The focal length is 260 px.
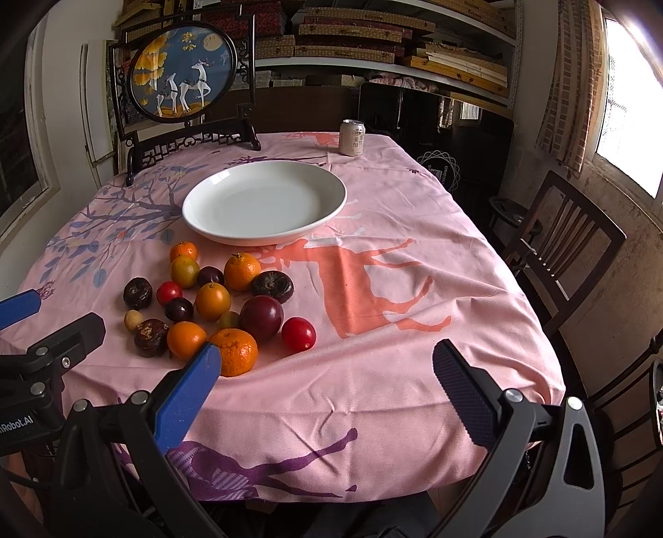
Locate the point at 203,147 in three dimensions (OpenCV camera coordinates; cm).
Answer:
(-38.1, -37.6, 64.9)

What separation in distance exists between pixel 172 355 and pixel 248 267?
0.120 meters

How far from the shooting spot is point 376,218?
1.241 ft

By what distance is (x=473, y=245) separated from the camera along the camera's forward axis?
33.4cm

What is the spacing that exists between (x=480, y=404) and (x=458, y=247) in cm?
31.4

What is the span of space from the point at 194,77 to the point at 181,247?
21.50 inches

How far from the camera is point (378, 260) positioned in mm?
312

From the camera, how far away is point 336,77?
3.616 ft

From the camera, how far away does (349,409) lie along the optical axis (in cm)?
17.3

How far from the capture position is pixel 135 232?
332mm

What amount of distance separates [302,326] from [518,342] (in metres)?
0.233

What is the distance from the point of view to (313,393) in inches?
7.18

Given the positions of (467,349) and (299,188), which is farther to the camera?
(299,188)

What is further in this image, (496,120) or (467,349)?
(496,120)

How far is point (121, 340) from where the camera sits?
0.198 m

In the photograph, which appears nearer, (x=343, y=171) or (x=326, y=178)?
(x=326, y=178)

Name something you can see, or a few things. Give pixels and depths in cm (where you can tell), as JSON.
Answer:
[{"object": "wooden chair", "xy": [568, 244]}, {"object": "plate", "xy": [332, 195], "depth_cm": 39.3}, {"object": "tablecloth", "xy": [414, 290], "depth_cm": 27.7}]

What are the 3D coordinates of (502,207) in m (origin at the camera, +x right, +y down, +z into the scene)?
(0.970, -0.350, 1.144)
